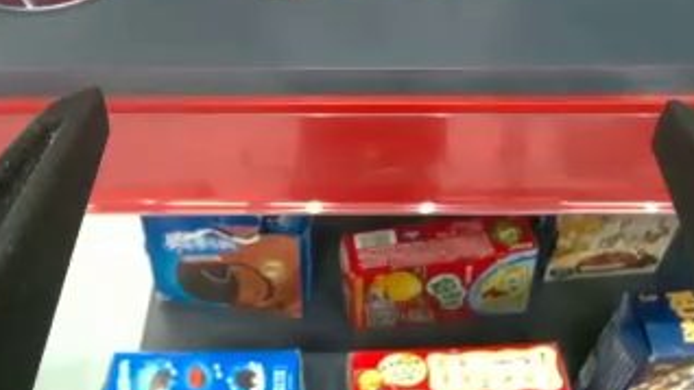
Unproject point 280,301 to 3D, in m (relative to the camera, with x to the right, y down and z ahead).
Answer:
(-0.055, 0.086, 0.584)

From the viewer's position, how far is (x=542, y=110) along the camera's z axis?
0.212 metres

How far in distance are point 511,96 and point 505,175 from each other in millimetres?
25

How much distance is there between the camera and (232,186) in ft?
0.760

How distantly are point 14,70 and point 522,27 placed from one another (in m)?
0.164

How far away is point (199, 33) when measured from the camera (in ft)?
0.754

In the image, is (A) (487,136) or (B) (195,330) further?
(B) (195,330)

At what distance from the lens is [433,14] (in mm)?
232

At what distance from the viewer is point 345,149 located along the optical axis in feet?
0.728

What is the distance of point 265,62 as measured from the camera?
22.0 centimetres

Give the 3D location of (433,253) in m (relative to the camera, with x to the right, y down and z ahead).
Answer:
(0.058, 0.040, 0.493)

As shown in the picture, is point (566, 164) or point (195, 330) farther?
point (195, 330)

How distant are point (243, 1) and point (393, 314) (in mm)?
356

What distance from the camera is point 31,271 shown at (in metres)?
0.095

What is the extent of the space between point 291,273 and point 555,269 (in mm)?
217

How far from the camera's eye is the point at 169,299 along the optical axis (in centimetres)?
58.9

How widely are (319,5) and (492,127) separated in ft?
0.234

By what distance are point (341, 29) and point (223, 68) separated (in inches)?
1.59

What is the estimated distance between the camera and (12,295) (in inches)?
3.49

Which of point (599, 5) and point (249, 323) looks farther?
point (249, 323)

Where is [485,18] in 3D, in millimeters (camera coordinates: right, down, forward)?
(44, -57, 229)
